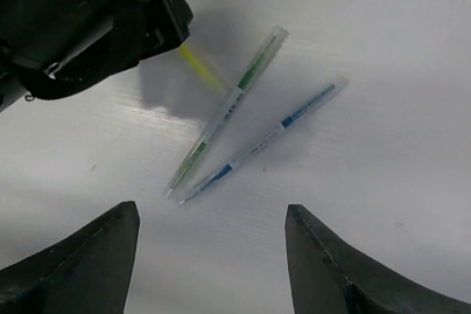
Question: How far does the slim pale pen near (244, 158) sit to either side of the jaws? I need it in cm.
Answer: 1.7 cm to the right, roughly.

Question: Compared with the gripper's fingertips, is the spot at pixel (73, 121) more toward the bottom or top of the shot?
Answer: The spot at pixel (73, 121) is nearer the top of the shot than the gripper's fingertips.

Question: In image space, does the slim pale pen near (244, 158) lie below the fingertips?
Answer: No.

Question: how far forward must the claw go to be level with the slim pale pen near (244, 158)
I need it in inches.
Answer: Still 5.2 in.

